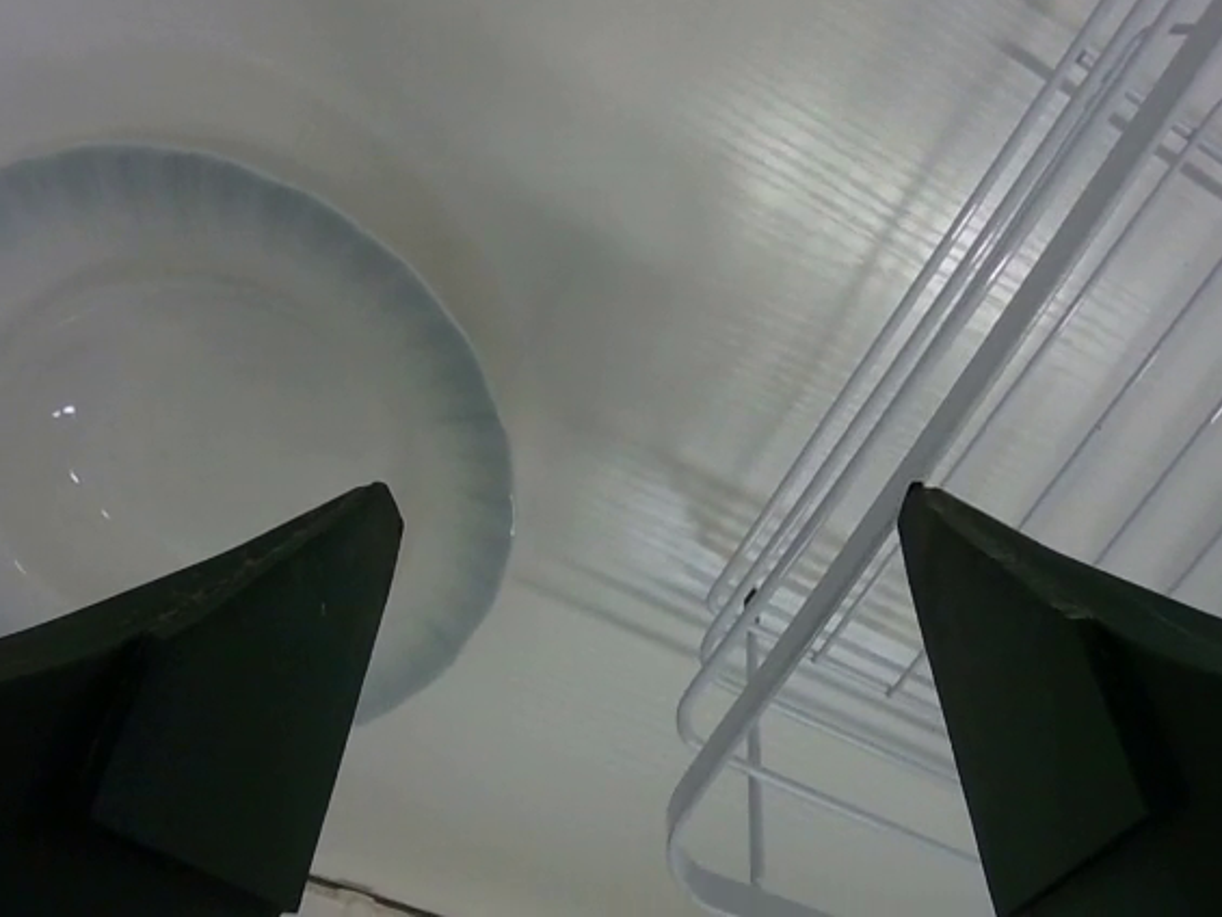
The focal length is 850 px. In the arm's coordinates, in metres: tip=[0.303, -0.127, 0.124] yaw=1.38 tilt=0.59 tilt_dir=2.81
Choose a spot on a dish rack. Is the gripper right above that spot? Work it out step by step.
Dish rack: at (1134, 381)
Spot straight below the gripper: (624, 350)
Gap right in the picture ≈ 0.165 m
Gap up in the picture ≈ -0.014 m
Picture right, in the arm's axes = (cos(yaw), sin(yaw)) = (cos(1.38), sin(1.38)) = (0.190, 0.982)
Picture up, in the arm's axes = (-sin(yaw), cos(yaw)) = (-0.982, 0.190)
Move = gap right × picture right + gap up × picture up = 0.165 × (0.190, 0.982) + (-0.014) × (-0.982, 0.190) = (0.045, 0.159) m
New position = tip + move = (0.303, -0.127) + (0.045, 0.159) = (0.348, 0.032) m
Distance to move = √(0.045² + 0.159²) = 0.165 m
Lined up (within 0.02 m)? 0.165 ≥ 0.02, so no
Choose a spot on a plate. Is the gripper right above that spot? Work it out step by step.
Plate: at (215, 360)
Spot straight below the gripper: (624, 350)
Gap right in the picture ≈ -0.125 m
Gap up in the picture ≈ -0.001 m
Picture right, in the arm's axes = (cos(yaw), sin(yaw)) = (cos(1.38), sin(1.38)) = (0.190, 0.982)
Picture up, in the arm's axes = (-sin(yaw), cos(yaw)) = (-0.982, 0.190)
Move = gap right × picture right + gap up × picture up = -0.125 × (0.190, 0.982) + (-0.001) × (-0.982, 0.190) = (-0.023, -0.123) m
New position = tip + move = (0.303, -0.127) + (-0.023, -0.123) = (0.280, -0.250) m
Distance to move = √((-0.023)² + (-0.123)²) = 0.125 m
Lined up (within 0.02 m)? 0.125 ≥ 0.02, so no
